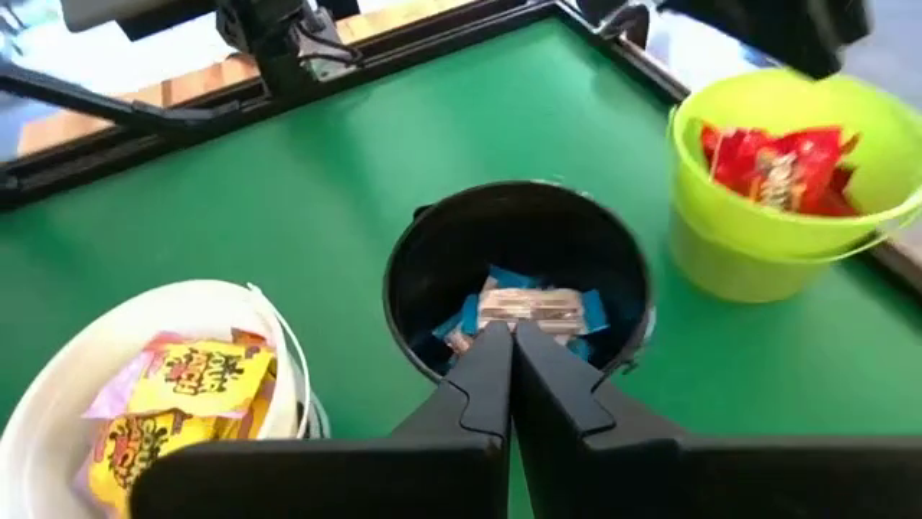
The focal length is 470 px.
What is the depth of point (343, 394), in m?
0.354
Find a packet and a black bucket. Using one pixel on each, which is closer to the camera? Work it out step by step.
Packet: pixel (203, 375), depth: about 26.5 cm
Black bucket: pixel (529, 228), depth: about 32.4 cm
Compare the depths: 26.5 < 32.4
Closer: packet
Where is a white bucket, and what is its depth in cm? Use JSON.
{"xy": [196, 307], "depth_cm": 29.7}
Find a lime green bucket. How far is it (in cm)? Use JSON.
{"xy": [754, 250], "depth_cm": 29.0}
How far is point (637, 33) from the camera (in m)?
0.574
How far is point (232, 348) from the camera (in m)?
0.291
